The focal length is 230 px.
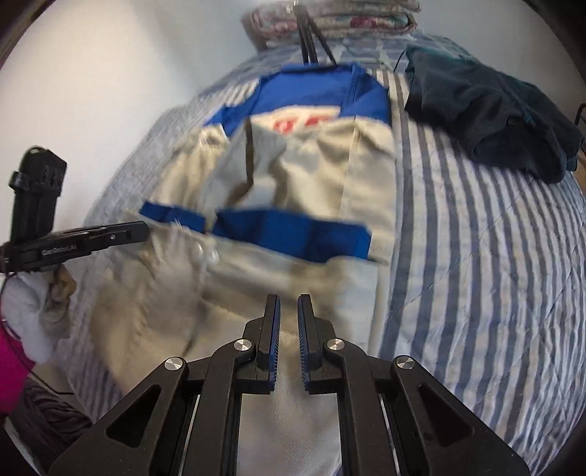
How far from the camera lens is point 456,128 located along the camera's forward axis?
0.659 ft

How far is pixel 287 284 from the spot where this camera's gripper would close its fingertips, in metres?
0.028

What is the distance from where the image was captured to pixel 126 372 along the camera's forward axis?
15.0 cm

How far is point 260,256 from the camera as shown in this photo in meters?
0.170

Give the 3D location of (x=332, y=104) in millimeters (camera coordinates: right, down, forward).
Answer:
(69, -214, 297)

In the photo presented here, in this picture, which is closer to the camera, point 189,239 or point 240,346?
point 240,346

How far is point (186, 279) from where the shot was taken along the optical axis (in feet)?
0.600

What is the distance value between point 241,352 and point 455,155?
0.915 ft

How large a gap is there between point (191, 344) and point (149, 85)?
2.524 ft

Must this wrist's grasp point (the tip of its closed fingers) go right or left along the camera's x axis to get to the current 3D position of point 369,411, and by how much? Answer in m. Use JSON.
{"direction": "right", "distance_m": 0.022}

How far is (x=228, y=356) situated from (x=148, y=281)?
0.175 metres

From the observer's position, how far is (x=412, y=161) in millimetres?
203

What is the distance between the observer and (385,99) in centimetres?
25.6

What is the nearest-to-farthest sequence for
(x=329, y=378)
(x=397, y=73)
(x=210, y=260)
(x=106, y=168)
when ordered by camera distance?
1. (x=329, y=378)
2. (x=210, y=260)
3. (x=397, y=73)
4. (x=106, y=168)

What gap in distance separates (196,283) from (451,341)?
0.658ft

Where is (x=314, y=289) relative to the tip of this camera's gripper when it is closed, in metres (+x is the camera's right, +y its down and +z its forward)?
(0.017, -0.005, 0.018)

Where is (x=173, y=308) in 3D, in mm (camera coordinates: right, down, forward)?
(-104, 60, 179)

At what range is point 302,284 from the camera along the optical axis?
0.503 ft

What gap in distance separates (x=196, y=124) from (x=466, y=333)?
558 millimetres

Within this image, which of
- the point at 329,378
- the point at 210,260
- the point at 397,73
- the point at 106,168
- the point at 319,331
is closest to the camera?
the point at 329,378

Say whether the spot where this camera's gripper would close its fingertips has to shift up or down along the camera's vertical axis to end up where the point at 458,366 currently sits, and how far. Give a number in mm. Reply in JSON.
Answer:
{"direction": "down", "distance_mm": 44}

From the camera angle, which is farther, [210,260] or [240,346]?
[210,260]

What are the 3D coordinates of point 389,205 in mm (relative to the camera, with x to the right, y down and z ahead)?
(86, -31, 174)

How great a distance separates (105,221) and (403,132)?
0.559 m

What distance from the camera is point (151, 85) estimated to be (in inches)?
19.49

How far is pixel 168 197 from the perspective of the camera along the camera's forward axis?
0.233m

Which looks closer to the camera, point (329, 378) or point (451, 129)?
point (329, 378)
